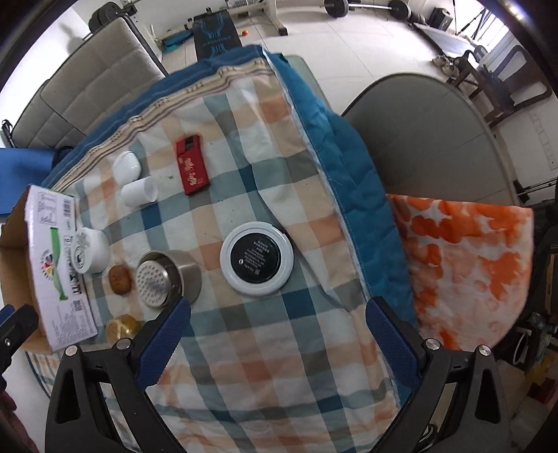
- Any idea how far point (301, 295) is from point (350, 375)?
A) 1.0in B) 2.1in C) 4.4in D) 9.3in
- C)
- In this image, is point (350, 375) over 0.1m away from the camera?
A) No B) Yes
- B)
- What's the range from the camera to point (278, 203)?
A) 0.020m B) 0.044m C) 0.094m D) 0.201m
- D)
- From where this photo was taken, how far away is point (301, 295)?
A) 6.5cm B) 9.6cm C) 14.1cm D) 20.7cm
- D)
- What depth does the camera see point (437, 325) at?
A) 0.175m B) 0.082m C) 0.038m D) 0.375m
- A)
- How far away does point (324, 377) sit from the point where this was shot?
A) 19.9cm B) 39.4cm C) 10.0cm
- A)
